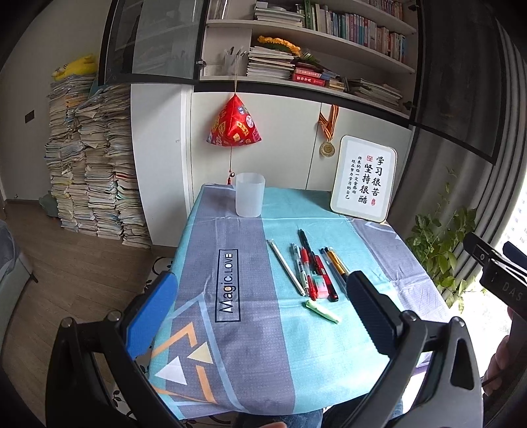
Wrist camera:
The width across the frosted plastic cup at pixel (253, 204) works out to 6.7 cm.
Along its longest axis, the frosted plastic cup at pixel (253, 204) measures 11.6 cm.
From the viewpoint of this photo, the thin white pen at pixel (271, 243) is 43.4 cm away.
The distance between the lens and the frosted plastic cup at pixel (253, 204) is 49.3 cm.
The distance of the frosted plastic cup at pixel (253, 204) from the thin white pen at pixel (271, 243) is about 11.4 cm.
